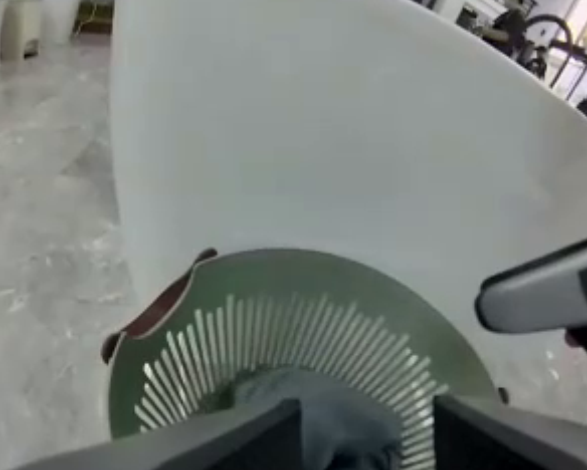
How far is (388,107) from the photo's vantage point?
0.783 feet

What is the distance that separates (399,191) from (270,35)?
183mm

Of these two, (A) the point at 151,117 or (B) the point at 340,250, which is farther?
(B) the point at 340,250

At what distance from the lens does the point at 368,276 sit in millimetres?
344

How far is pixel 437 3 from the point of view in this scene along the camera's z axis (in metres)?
2.420

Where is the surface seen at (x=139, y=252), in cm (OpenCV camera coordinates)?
(-18.5, 1.9, 36.1)

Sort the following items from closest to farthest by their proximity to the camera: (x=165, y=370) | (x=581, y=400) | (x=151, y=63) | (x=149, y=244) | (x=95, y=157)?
(x=151, y=63), (x=165, y=370), (x=149, y=244), (x=581, y=400), (x=95, y=157)

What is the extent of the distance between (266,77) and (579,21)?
9284 millimetres

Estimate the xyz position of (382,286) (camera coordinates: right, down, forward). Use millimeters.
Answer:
(104, 61, 343)

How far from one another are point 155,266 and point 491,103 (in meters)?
0.400

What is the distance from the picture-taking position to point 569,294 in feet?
0.312

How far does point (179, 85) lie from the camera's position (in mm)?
234

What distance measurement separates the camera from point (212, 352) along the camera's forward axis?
1.165 ft

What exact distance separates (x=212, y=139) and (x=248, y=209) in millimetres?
77

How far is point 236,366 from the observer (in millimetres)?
384

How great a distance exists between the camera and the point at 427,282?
14.89 inches

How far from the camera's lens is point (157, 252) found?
348 mm

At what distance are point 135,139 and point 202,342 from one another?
222mm

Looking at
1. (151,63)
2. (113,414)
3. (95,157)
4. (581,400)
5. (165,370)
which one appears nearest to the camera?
(113,414)

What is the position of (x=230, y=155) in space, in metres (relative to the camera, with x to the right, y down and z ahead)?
(-0.057, -0.070, 0.271)

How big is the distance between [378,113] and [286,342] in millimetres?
304

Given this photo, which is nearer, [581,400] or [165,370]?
[165,370]

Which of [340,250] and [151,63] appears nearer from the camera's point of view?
[151,63]
